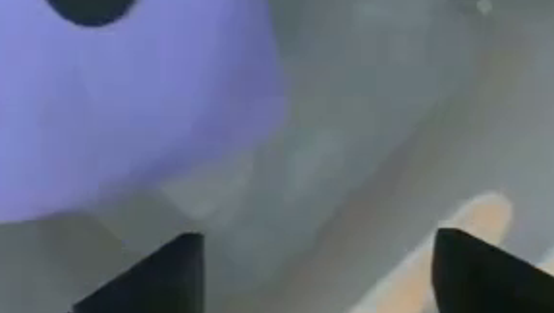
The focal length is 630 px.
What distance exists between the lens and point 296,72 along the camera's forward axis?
0.184 meters

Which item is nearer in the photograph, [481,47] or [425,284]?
[481,47]

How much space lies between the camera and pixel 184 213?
19.6 cm

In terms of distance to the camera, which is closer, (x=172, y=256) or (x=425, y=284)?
(x=172, y=256)

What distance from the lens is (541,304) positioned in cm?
7.6

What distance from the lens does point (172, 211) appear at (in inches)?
7.72

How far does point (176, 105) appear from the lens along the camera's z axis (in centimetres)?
10.9

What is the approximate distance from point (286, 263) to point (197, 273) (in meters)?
0.111

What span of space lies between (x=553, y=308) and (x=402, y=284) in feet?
0.449

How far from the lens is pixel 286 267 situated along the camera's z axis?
0.203 meters

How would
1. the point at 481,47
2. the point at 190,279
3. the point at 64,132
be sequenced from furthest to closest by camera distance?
1. the point at 481,47
2. the point at 64,132
3. the point at 190,279

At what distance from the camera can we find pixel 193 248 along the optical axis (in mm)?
98

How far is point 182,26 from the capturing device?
104 millimetres

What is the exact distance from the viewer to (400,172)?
0.602 ft

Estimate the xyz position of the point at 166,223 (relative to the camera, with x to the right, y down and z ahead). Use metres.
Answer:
(-0.035, 0.021, 0.198)

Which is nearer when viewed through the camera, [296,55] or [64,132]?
[64,132]

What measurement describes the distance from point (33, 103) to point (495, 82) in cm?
11.7

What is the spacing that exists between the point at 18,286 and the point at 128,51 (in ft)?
0.344

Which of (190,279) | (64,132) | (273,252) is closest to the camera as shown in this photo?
(190,279)

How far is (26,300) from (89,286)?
0.024 metres

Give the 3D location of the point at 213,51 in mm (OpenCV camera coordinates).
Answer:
(-11, -18, 106)

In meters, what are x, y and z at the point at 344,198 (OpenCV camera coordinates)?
(0.021, 0.013, 0.197)

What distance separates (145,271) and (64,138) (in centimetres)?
3.5
